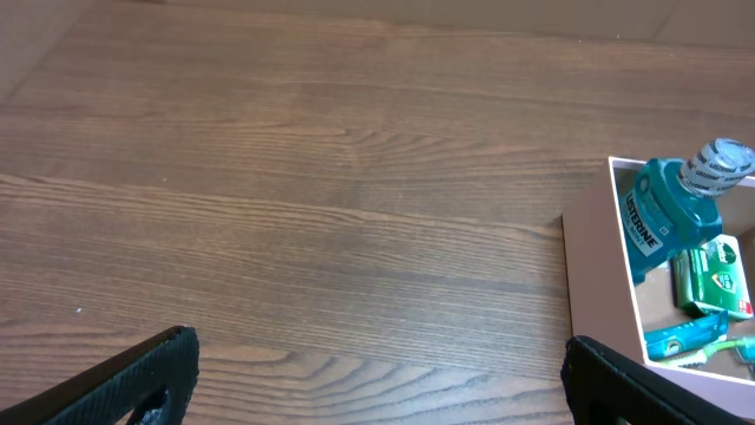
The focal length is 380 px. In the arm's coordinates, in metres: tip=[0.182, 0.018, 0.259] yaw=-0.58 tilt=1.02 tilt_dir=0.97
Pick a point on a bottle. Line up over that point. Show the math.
Bottle: at (673, 220)
Spot straight below the gripper: (364, 423)
Error right in the picture ≈ 0.234 m
Error up in the picture ≈ 0.132 m
Picture right, in the arm's axes = (cos(yaw), sin(yaw)) = (cos(-0.58), sin(-0.58)) = (0.836, -0.548)
Picture up, in the arm's axes = (-sin(yaw), cos(yaw)) = (0.548, 0.836)
Move = error right × picture right + error up × picture up = 0.234 × (0.836, -0.548) + 0.132 × (0.548, 0.836) = (0.268, -0.018) m
Goal = tip + move = (0.182, 0.018) + (0.268, -0.018) = (0.450, 0.000) m
Length of the move = √(0.268² + (-0.018)²) = 0.269 m
Already lined up (within 0.02 m)? 0.269 ≥ 0.02, so no
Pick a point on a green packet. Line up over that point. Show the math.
Green packet: at (709, 270)
Spot straight below the gripper: (364, 423)
Error right in the picture ≈ 0.333 m
Error up in the picture ≈ 0.130 m
Picture right, in the arm's axes = (cos(yaw), sin(yaw)) = (cos(-0.58), sin(-0.58)) = (0.836, -0.548)
Picture up, in the arm's axes = (-sin(yaw), cos(yaw)) = (0.548, 0.836)
Move = error right × picture right + error up × picture up = 0.333 × (0.836, -0.548) + 0.130 × (0.548, 0.836) = (0.350, -0.074) m
Goal = tip + move = (0.182, 0.018) + (0.350, -0.074) = (0.532, -0.056) m
Length of the move = √(0.350² + (-0.074)²) = 0.358 m
Already lined up (within 0.02 m)? 0.358 ≥ 0.02, so no
